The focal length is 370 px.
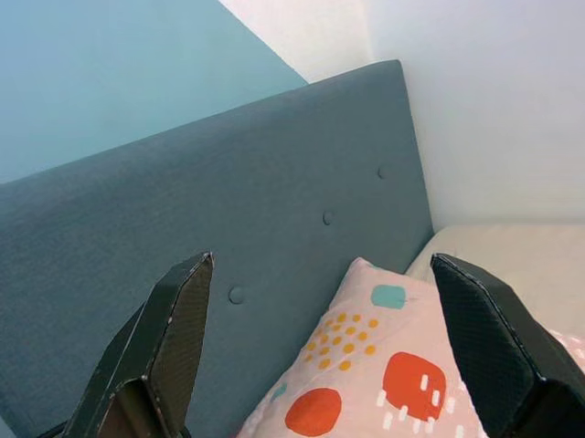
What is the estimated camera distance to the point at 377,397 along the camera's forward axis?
397 mm

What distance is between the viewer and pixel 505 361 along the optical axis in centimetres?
7.4

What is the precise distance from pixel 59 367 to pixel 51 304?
0.185 feet

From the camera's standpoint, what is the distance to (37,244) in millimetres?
317

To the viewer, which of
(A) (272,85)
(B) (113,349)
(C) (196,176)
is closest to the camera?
(B) (113,349)

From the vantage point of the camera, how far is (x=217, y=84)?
0.588m

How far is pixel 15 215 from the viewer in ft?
1.009

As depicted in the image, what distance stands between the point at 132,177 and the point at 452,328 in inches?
14.16

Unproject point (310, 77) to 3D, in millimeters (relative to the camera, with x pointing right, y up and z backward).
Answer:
(38, 289, -788)

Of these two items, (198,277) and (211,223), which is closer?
(198,277)

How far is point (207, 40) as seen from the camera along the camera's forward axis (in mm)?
572

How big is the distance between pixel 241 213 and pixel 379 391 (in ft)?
0.890

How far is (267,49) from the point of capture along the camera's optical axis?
0.686 m

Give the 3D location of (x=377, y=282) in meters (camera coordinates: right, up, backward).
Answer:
(0.134, -0.110, -0.589)

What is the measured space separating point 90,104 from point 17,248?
0.668 feet

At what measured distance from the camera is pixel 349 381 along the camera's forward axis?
422mm

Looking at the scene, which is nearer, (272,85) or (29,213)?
(29,213)

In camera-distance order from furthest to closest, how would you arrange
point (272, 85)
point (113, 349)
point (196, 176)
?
point (272, 85)
point (196, 176)
point (113, 349)

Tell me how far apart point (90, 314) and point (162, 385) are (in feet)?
1.068

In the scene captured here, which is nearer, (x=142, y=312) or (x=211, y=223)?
(x=142, y=312)

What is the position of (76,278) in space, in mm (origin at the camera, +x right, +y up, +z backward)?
(-198, -60, -338)

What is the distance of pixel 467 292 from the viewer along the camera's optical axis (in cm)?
9.1

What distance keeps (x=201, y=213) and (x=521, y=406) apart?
409 millimetres
